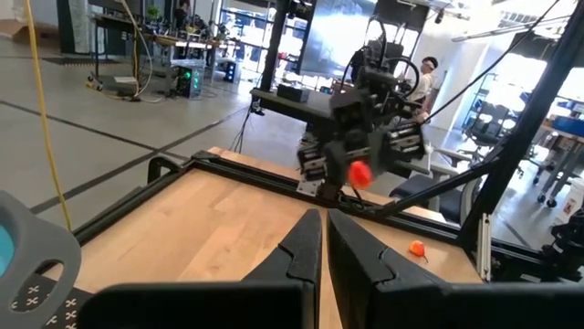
The real-world distance between the spot at <23, 41> and the spot at <443, 121> is approximately 24.5 ft.
Measured from the camera, the spot at <78, 171> is 7.1 ft away.
The spot at <82, 121> appears at a camera distance of 9.8 ft.
Of the spot at <334, 23> and the spot at <23, 41>, the one sitting further away is the spot at <23, 41>.
Straight-line distance, the spot at <54, 202> to the spot at <334, 23>: 6.2 ft.
From the lens, the spot at <474, 96> is about 15.4 ft away.
